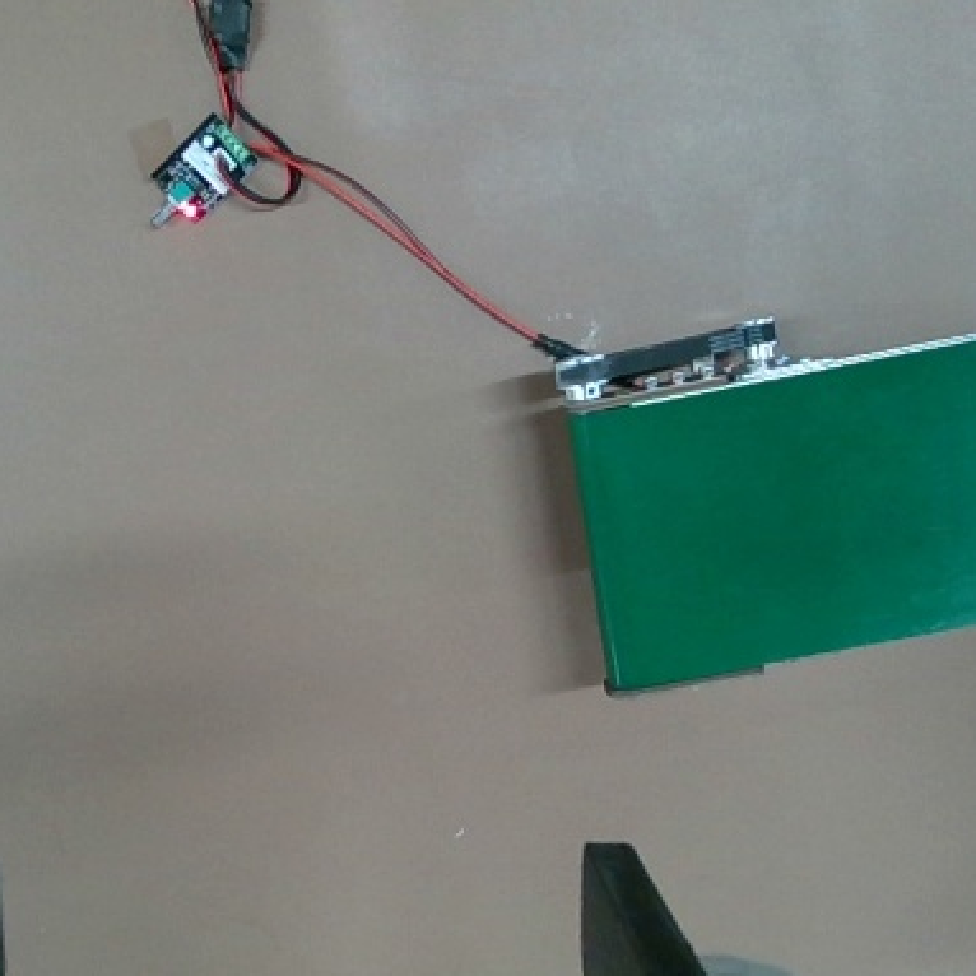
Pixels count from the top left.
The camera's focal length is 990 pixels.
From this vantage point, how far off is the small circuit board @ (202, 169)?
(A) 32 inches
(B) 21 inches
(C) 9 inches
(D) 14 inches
B
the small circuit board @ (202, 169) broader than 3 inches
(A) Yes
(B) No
B
